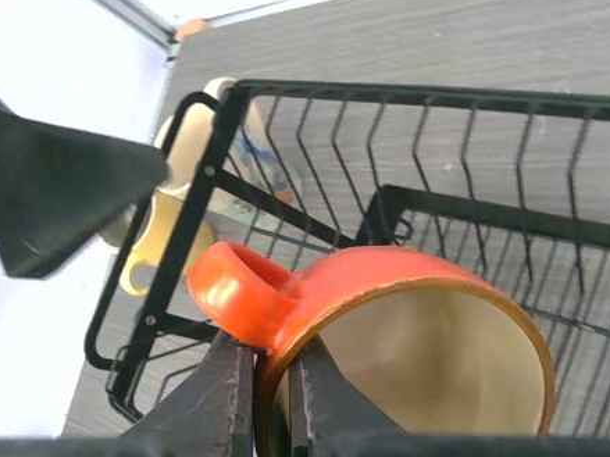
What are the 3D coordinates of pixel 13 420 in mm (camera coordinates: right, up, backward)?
(-406, -267, -806)

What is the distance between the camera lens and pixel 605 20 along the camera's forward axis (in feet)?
1.657

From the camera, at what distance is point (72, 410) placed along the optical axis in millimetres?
767

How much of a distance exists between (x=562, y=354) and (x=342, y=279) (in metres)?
0.364

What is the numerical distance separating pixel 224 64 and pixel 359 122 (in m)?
0.266

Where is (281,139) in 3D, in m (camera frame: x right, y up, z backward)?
(-0.027, 0.100, -0.692)

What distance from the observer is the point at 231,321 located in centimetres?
11.3

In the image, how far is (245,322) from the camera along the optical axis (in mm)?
113

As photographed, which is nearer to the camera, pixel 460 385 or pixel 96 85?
pixel 460 385

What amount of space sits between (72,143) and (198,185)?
0.464 feet

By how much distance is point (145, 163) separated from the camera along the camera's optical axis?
0.693 feet

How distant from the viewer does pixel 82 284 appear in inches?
33.81

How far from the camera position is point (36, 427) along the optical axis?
0.833m

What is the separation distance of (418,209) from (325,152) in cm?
16.0

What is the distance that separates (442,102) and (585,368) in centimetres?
24.9

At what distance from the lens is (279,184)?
2.011 ft

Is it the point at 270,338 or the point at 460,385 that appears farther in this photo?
the point at 460,385

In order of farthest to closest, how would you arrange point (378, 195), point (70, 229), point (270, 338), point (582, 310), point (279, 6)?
point (279, 6), point (378, 195), point (582, 310), point (70, 229), point (270, 338)

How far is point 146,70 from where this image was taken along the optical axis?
0.938 metres

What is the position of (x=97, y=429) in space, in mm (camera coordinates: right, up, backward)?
(-257, -250, -723)

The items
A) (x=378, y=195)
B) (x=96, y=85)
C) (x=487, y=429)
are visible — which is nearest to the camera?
(x=487, y=429)

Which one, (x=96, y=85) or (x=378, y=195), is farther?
(x=96, y=85)

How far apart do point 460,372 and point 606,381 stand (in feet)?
1.038
